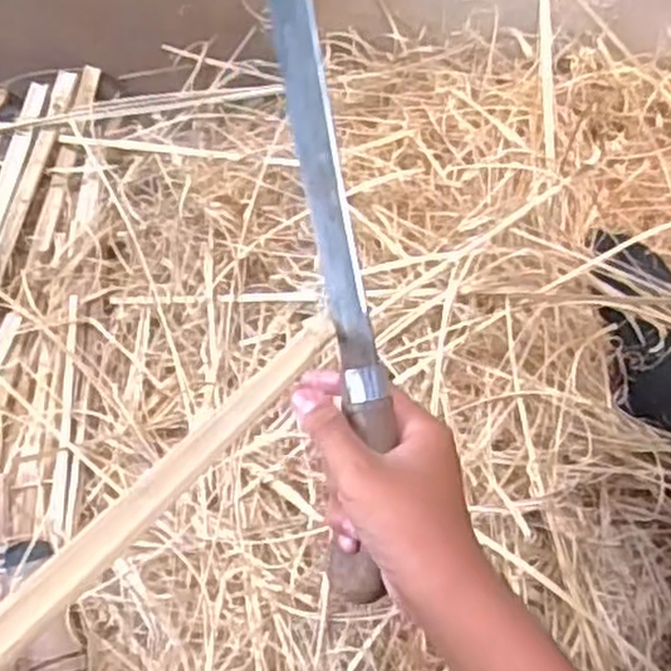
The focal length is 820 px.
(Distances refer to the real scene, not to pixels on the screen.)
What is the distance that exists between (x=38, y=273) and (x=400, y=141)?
0.42m

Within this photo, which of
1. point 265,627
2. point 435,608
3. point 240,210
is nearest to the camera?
point 435,608

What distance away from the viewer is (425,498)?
42.3 cm

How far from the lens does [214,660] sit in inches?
26.66

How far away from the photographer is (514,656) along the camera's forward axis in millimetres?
380

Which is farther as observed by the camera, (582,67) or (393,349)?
(582,67)

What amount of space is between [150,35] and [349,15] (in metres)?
0.25

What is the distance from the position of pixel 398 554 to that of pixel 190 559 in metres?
0.37

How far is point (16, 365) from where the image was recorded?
2.741ft

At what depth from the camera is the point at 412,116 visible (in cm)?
86.7

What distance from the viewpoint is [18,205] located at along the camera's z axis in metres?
0.93

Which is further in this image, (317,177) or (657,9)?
(657,9)

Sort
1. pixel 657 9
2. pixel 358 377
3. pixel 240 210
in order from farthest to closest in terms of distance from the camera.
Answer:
pixel 657 9, pixel 240 210, pixel 358 377

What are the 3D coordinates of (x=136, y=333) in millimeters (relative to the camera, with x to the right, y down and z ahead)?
(-212, -2, 868)

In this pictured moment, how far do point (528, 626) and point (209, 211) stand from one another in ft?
1.82

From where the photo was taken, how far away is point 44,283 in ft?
2.90

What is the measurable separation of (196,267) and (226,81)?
22.4cm

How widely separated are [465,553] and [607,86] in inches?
26.59

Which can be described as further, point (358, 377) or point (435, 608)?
point (358, 377)

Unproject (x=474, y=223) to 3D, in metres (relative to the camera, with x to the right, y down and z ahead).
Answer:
(0.122, -0.099, 0.724)

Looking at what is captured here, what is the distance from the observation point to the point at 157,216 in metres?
0.88

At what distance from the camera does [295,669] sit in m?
0.66

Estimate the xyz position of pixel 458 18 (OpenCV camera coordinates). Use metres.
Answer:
(0.134, -0.348, 0.905)
